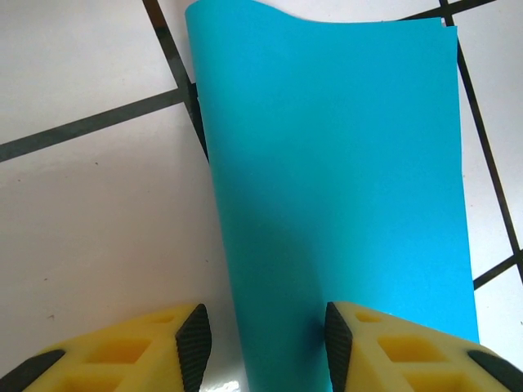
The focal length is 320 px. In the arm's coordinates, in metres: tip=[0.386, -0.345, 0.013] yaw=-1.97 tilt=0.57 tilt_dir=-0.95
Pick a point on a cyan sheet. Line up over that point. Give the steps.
Cyan sheet: at (331, 118)
Where the gripper would land: (264, 315)
Error right in the picture ~ 0.021 m
Error up in the picture ~ 0.059 m
Picture right, in the arm's axes = (cos(yaw), sin(yaw)) = (cos(-1.97), sin(-1.97)) = (-0.389, -0.921)
Picture up, in the arm's axes = (-sin(yaw), cos(yaw)) = (0.921, -0.389)
Move = error right * picture right + error up * picture up = 0.021 * (-0.389, -0.921) + 0.059 * (0.921, -0.389) = (0.046, -0.042) m
Goal = tip + move = (0.386, -0.345) + (0.046, -0.042) = (0.432, -0.387) m
Length of the move = sqrt(0.046**2 + (-0.042)**2) = 0.062 m
Already lined up (within 0.02 m)? 0.062 >= 0.02, so no
